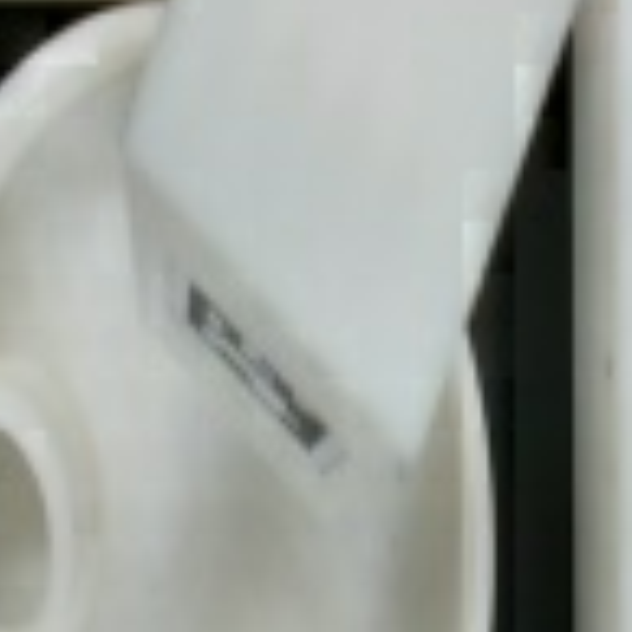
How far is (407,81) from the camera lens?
0.343ft

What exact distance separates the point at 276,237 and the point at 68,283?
0.090 m

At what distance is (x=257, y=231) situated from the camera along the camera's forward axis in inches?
4.15

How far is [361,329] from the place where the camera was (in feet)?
0.345

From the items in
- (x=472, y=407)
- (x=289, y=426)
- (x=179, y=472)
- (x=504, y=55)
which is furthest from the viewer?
(x=179, y=472)

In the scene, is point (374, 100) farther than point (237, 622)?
No

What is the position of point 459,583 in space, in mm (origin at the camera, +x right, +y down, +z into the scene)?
(25, 26, 178)

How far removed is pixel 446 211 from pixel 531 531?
103 millimetres

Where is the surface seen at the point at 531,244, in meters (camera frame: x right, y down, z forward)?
(0.042, -0.008, 0.197)

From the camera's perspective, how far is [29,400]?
172mm

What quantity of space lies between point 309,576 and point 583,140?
0.068m

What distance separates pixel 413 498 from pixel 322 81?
0.296 ft

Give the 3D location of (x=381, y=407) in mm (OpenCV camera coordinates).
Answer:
(7, 5, 105)

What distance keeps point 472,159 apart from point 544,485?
4.01 inches

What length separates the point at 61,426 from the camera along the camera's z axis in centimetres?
17.7

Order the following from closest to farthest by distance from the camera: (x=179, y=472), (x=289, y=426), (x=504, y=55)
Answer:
(x=504, y=55) → (x=289, y=426) → (x=179, y=472)

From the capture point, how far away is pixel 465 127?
10.4 centimetres

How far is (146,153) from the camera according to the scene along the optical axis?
0.106m

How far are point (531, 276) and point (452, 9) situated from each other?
0.320 ft

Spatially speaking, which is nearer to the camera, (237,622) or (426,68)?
(426,68)

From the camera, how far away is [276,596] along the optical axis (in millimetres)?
190

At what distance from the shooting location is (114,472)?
0.189 metres

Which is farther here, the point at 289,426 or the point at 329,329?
the point at 289,426
